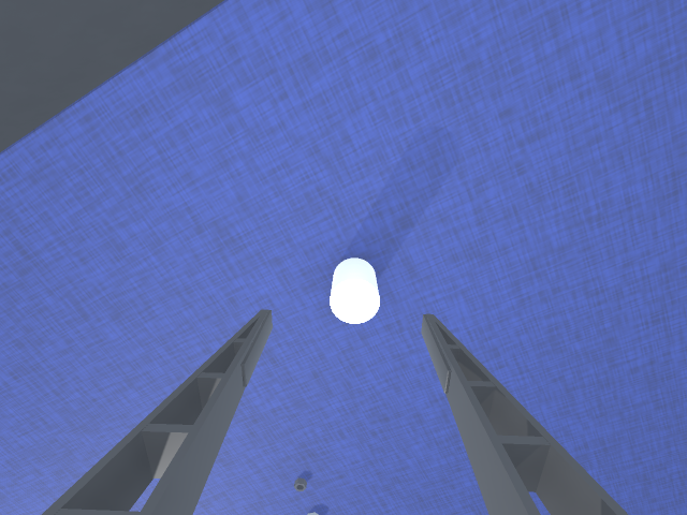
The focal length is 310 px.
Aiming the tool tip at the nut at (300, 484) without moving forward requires 4 cm to the left and 20 cm down.
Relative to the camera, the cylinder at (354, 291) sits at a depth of 18 cm.
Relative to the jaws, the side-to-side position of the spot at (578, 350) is 17 cm to the right.
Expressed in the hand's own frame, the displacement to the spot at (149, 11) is 22 cm to the left, 22 cm up and 28 cm forward.
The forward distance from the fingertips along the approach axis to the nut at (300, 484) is 7 cm.
